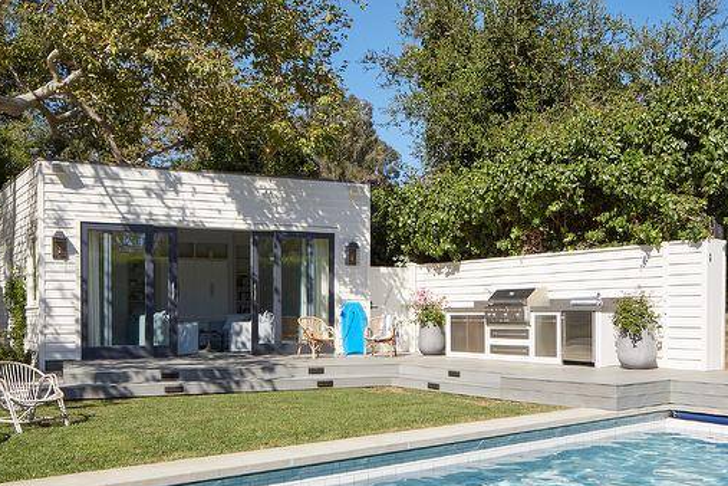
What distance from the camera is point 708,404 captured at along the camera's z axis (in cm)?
919

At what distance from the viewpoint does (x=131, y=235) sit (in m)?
13.6

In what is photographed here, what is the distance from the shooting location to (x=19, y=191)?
14.7 metres

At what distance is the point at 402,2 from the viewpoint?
21710mm

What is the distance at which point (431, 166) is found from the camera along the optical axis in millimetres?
20245

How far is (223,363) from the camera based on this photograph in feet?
41.0

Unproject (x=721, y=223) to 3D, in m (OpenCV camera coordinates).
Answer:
(5.48, -0.30, 11.80)

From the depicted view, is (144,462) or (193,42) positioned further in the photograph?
(193,42)

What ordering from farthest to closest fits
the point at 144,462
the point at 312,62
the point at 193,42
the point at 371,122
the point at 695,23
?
the point at 371,122 > the point at 695,23 > the point at 312,62 > the point at 193,42 > the point at 144,462

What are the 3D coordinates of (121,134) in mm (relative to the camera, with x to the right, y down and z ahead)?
(-5281, -2363, 16915)

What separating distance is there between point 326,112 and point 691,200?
25.0 feet

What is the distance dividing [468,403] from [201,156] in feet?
35.7

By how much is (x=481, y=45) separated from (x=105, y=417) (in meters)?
13.6

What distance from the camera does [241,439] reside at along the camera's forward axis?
734 cm

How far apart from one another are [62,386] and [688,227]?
29.8ft

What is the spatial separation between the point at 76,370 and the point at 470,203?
23.7 ft

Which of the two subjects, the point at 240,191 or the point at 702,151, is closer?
the point at 702,151

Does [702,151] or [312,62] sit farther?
[312,62]

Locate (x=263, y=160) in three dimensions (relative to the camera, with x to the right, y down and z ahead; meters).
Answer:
(-2.28, -1.88, 17.63)

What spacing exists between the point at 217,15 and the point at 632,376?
9150mm

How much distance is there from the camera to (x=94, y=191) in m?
13.2

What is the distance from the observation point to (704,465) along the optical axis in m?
7.50

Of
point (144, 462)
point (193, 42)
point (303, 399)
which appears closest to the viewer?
point (144, 462)
